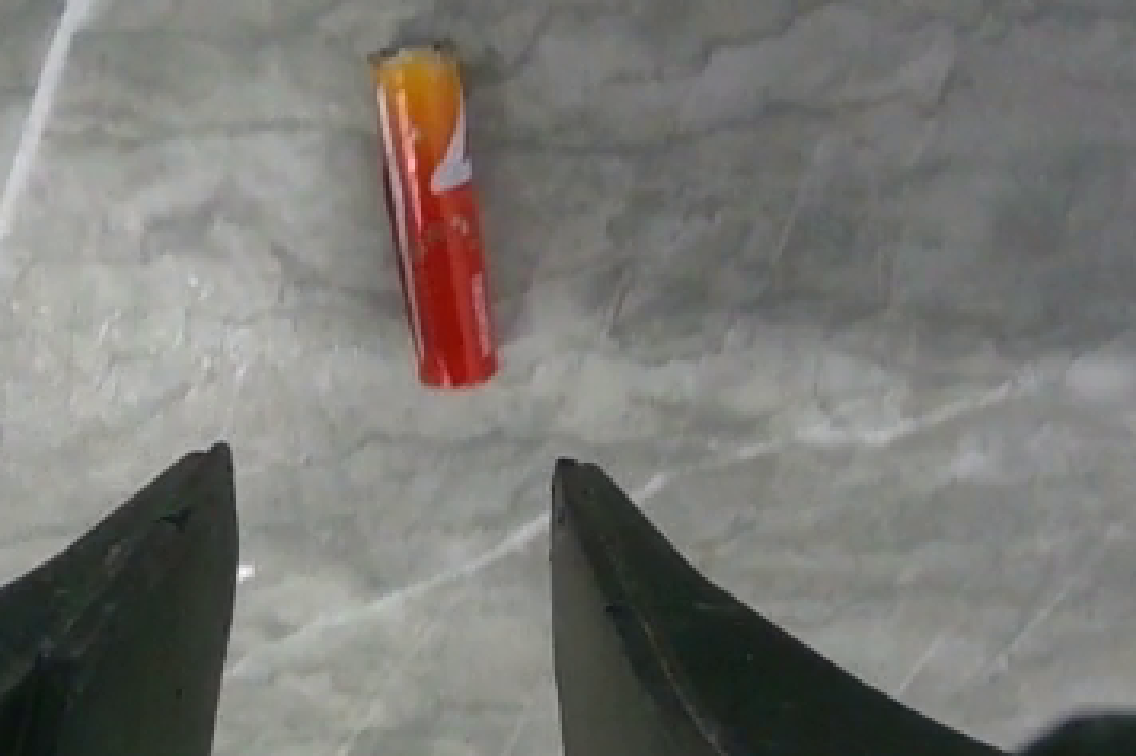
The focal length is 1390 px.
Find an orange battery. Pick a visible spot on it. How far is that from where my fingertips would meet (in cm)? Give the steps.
Where the fingertips would meet: pixel (385, 486), depth ≈ 14.9 cm
Orange battery: pixel (419, 71), depth ≈ 15.8 cm
Ahead = object depth - fingertip depth = 15.8 - 14.9 = 0.9 cm
Right of the fingertips ≈ 0.3 cm
Down from the fingertips ≈ -4.6 cm
Total distance = √(ahead² + right² + down²) = √(0.9² + 0.3² + (-4.6)²) = 4.7 cm
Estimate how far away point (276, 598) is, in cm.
19.8
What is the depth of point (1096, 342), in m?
0.174
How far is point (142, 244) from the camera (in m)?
0.180
